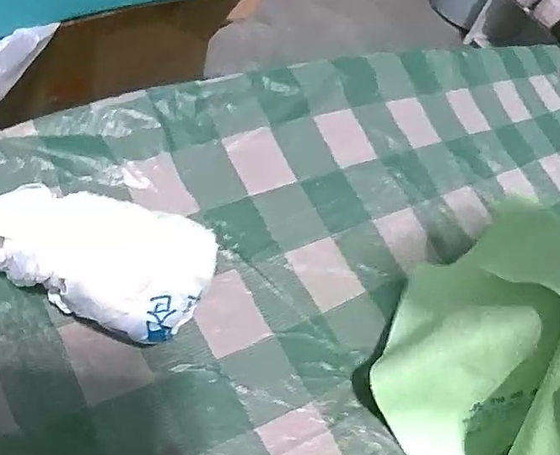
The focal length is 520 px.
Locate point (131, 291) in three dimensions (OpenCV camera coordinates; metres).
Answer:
(-0.053, 0.022, 0.180)

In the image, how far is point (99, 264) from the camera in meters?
0.18

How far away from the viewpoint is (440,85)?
0.36m

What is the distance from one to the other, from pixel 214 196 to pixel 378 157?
108 millimetres

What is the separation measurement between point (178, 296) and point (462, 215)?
0.647 feet

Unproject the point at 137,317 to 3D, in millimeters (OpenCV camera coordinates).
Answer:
(-52, 32, 182)

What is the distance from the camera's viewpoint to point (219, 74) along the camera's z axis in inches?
34.79

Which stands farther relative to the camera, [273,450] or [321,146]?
[321,146]

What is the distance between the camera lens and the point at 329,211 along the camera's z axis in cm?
27.6

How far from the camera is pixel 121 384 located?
0.19 m

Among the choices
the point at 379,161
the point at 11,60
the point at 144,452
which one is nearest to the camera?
the point at 144,452

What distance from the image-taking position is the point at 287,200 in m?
0.27

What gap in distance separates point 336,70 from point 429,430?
0.717 feet

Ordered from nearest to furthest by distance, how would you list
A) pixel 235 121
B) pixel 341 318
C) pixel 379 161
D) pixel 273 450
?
pixel 273 450, pixel 341 318, pixel 235 121, pixel 379 161

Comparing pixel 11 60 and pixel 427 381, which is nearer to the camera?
pixel 427 381

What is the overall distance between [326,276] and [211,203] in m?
0.07

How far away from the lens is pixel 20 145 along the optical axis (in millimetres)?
226

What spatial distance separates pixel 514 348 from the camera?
0.611 ft

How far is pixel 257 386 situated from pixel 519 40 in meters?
1.23

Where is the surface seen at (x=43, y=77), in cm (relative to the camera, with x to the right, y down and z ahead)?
(-21.2, -15.0, 43.4)

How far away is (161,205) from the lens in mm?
243

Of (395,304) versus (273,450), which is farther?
(395,304)

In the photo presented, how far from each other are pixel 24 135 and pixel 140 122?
5.9 centimetres
